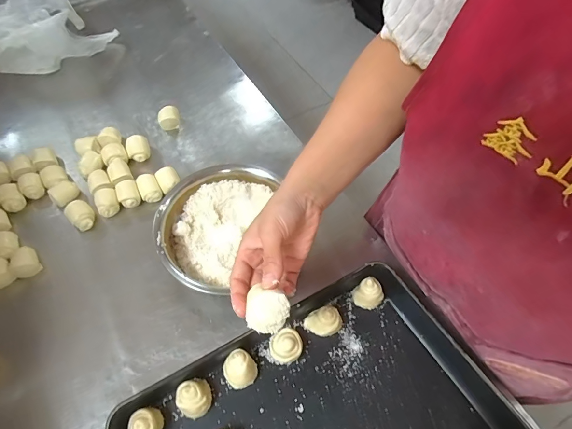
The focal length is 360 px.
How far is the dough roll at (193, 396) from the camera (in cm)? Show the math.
Endpoints: (194, 378), (194, 419)
Real size ≈ 4.9 cm
Size in pixels = 419 − 378 = 41 px
Distance = focal length × real size / size in pixels = 360 × 4.9 / 41 = 43.0 cm
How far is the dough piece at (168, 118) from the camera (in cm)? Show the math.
Endpoints: (169, 105), (169, 132)
Real size ≈ 5.2 cm
Size in pixels = 132 − 105 = 27 px
Distance = focal length × real size / size in pixels = 360 × 5.2 / 27 = 69.3 cm
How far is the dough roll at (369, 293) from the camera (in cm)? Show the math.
Endpoints: (368, 276), (368, 310)
Real size ≈ 4.5 cm
Size in pixels = 310 − 276 = 34 px
Distance = focal length × real size / size in pixels = 360 × 4.5 / 34 = 47.6 cm
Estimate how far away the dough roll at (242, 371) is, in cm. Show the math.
Endpoints: (240, 348), (240, 390)
Real size ≈ 5.1 cm
Size in pixels = 390 − 348 = 42 px
Distance = focal length × real size / size in pixels = 360 × 5.1 / 42 = 43.7 cm
